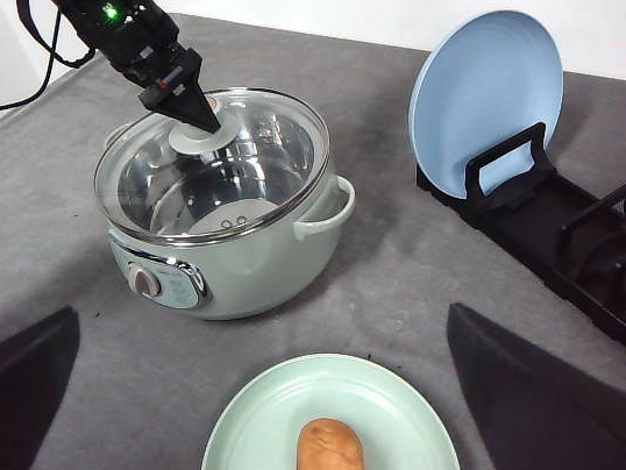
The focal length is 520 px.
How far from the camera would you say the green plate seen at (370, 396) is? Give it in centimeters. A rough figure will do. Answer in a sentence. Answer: In camera coordinates, the green plate seen at (370, 396) has a depth of 46cm.
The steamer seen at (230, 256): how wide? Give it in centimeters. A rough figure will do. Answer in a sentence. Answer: The width across the steamer seen at (230, 256) works out to 23cm.
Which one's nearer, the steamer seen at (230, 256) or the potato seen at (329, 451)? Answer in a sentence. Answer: Looking at the steamer seen at (230, 256) and the potato seen at (329, 451), the camera sits closer to the potato.
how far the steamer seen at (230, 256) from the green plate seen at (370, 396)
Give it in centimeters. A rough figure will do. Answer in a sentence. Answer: The straight-line distance between the steamer seen at (230, 256) and the green plate seen at (370, 396) is 17cm.
